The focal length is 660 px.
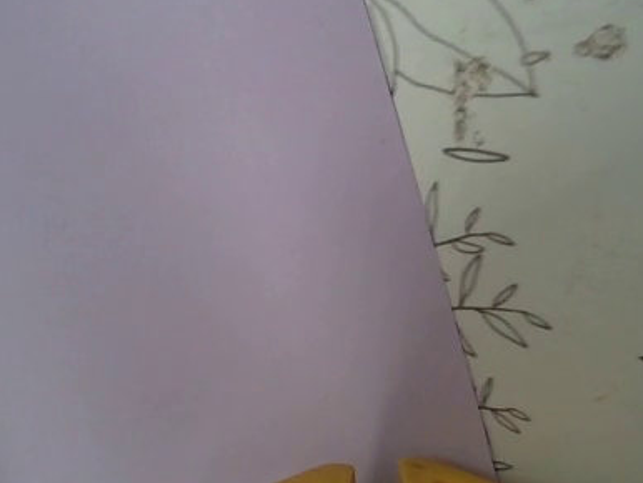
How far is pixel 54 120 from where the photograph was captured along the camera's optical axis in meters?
0.123

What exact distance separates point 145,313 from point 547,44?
84 millimetres

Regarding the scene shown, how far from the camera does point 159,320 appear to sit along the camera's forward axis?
11.9cm

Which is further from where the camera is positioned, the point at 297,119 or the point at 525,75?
the point at 297,119

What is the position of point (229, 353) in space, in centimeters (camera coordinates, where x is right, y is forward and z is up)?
(-1.5, 10.9, -1.9)

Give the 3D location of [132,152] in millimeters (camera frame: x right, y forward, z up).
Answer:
(-31, 111, 15)

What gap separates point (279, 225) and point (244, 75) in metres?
0.021

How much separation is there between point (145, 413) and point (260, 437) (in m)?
0.031

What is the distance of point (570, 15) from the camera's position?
0.064 m

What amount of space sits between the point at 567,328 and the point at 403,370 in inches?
0.94

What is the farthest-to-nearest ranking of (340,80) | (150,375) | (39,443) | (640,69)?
(39,443) → (150,375) → (340,80) → (640,69)

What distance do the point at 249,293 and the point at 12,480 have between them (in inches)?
4.64

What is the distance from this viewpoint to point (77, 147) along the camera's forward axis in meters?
0.121

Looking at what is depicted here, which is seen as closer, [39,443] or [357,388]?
[357,388]

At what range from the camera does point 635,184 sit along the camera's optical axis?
0.064 m

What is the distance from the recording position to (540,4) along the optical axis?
0.065 m

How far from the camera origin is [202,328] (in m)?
0.112

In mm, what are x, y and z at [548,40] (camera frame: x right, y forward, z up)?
(23, 66, 21)

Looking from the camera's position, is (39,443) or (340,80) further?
(39,443)

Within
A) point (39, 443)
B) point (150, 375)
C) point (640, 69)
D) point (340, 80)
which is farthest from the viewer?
point (39, 443)

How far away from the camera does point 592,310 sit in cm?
7.0

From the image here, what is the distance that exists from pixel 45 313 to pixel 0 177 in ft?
0.098

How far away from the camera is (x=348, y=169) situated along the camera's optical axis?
85mm
